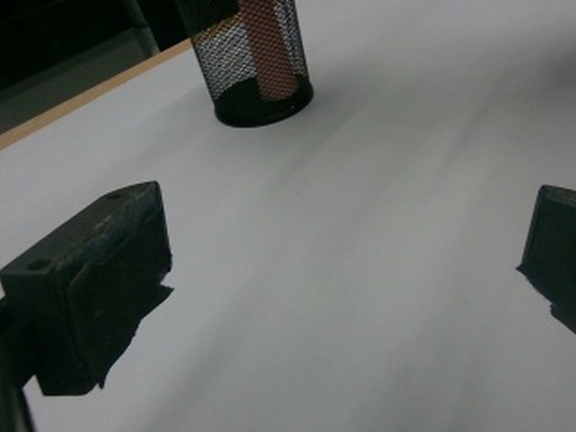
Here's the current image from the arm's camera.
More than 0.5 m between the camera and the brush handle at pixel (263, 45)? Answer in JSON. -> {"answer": false}
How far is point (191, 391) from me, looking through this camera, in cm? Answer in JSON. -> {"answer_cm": 15.6}
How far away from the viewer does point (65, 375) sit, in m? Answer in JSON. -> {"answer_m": 0.071}
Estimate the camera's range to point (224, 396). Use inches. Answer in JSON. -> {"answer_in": 6.0}
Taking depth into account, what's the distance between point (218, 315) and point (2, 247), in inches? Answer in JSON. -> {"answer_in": 6.6}
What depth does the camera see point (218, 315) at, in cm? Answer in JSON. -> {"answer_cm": 18.0}
